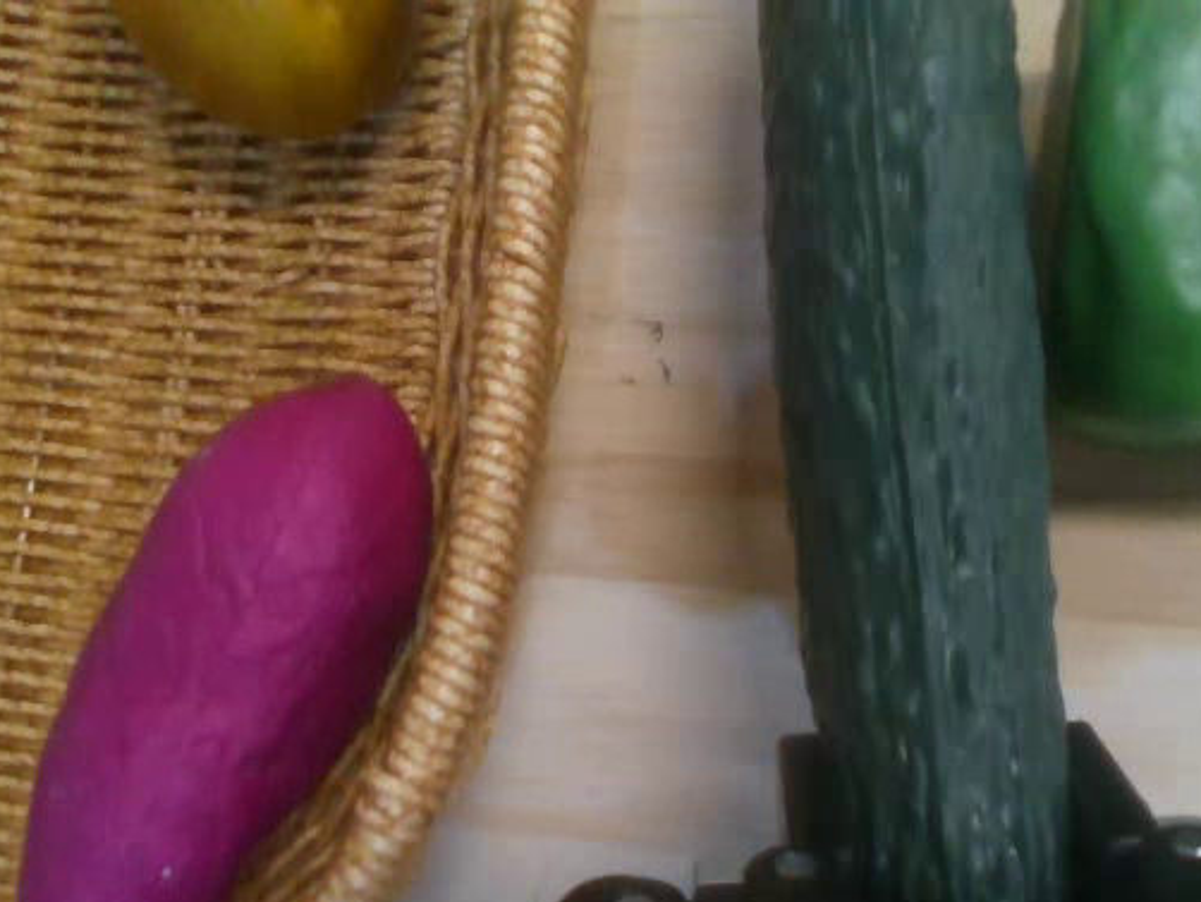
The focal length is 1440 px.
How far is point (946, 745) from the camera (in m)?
0.150
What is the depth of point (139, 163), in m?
0.290
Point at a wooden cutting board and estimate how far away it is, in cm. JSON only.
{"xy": [635, 695], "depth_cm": 26.0}
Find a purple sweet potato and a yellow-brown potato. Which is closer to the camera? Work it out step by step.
Purple sweet potato: pixel (226, 695), depth ~ 22.2 cm
Yellow-brown potato: pixel (273, 49), depth ~ 24.8 cm
Comparison: 22.2 < 24.8
Closer to the camera: purple sweet potato
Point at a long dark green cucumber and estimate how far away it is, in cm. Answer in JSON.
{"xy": [907, 431], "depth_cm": 15.5}
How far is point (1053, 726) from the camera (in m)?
0.156
